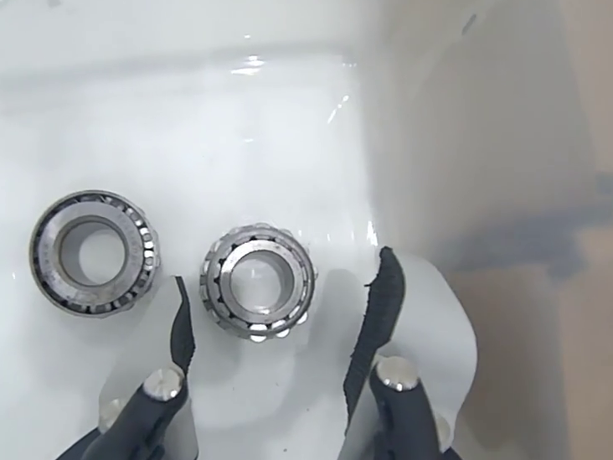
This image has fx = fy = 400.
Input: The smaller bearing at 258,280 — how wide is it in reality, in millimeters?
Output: roughly 36 mm
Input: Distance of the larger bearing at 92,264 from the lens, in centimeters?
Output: roughly 12.7 cm
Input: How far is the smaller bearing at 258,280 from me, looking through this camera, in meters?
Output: roughly 0.132 m
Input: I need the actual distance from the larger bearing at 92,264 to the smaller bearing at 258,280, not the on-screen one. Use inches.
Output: roughly 2.1 in
